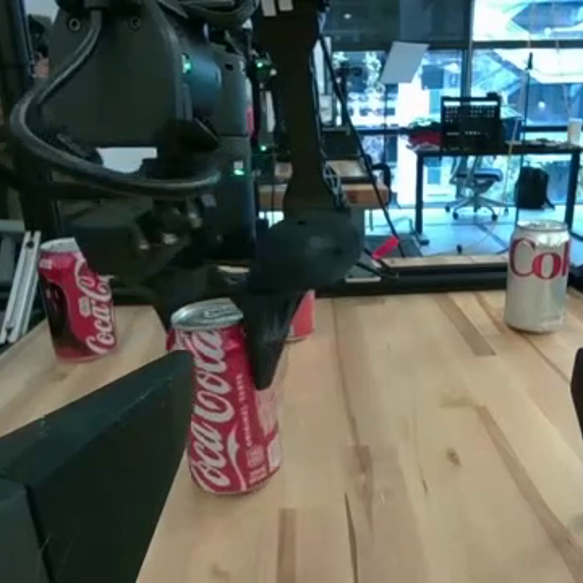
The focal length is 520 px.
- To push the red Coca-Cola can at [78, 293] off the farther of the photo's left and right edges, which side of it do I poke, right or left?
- left
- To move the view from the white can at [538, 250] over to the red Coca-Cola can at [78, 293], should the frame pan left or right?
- left
